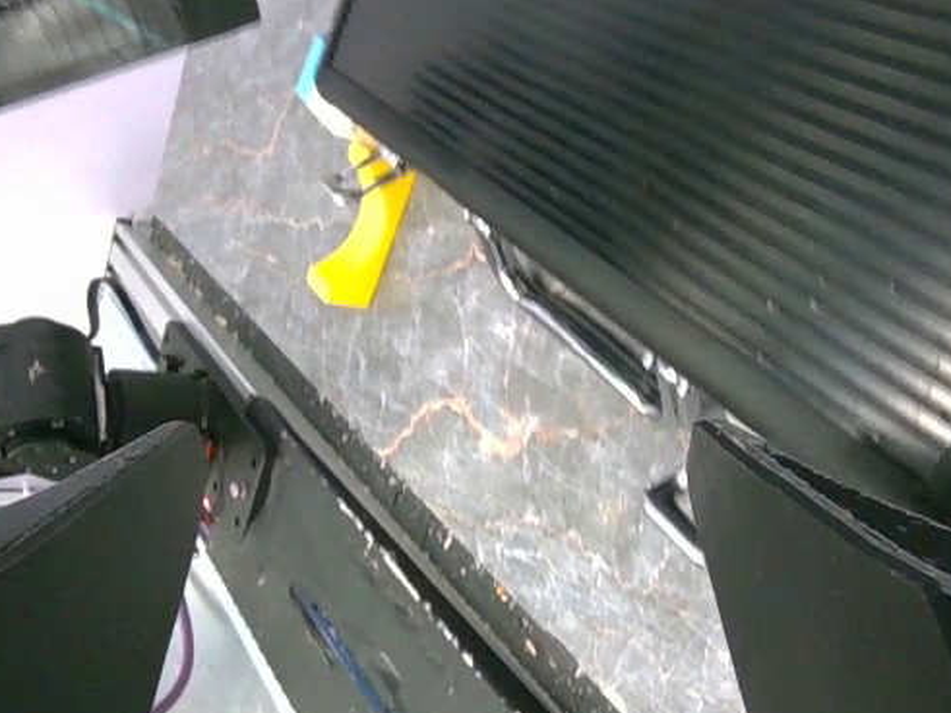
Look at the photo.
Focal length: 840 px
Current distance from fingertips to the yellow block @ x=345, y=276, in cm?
27.2 cm

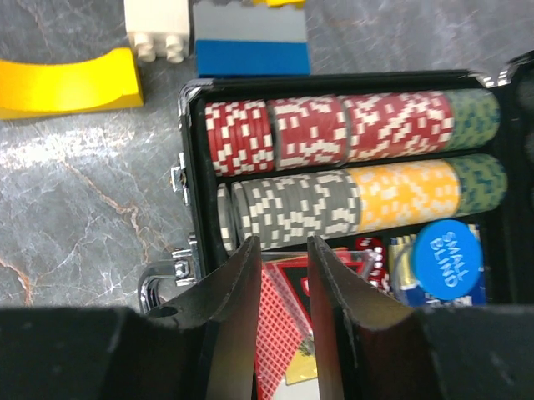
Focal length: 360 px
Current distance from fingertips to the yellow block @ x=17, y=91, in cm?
15.9 cm

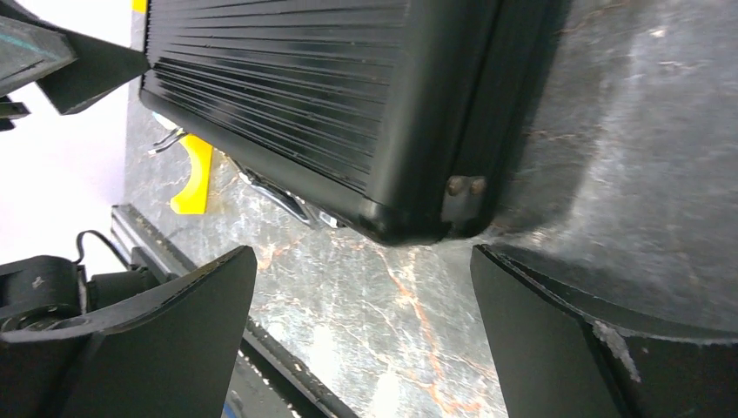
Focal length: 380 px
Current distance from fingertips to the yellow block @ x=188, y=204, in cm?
27.0 cm

